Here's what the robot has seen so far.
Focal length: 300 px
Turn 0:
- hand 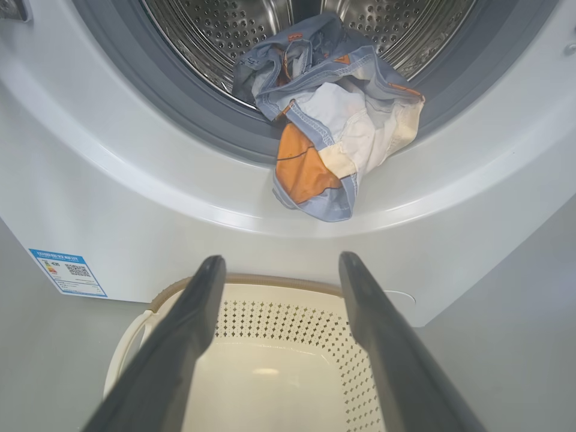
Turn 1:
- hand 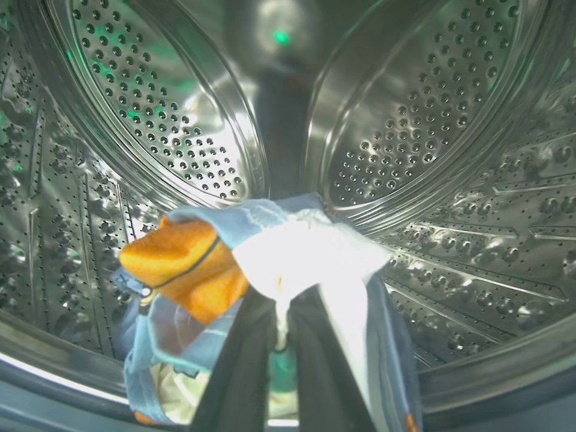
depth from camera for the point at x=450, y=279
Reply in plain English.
Looks like 0.259 meters.
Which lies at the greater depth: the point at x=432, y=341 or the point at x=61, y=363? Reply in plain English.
That would be the point at x=432, y=341.
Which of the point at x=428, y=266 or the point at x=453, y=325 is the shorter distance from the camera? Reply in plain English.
The point at x=453, y=325 is in front.
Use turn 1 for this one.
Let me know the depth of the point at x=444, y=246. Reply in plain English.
0.276 meters, roughly.
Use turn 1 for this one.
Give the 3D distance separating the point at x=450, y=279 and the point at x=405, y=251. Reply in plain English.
My estimate is 0.055 meters.
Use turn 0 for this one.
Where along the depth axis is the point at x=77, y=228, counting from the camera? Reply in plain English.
It's 0.319 meters away.
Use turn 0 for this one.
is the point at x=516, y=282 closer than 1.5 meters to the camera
yep
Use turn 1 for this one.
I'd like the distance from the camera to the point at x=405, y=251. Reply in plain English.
Approximately 0.307 meters.
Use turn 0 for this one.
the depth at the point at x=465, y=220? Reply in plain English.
Around 0.306 meters.
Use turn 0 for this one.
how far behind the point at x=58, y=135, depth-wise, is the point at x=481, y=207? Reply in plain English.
It's 0.055 meters farther away.
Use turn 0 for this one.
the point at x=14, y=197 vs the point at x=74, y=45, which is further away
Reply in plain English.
The point at x=14, y=197 is the more distant one.
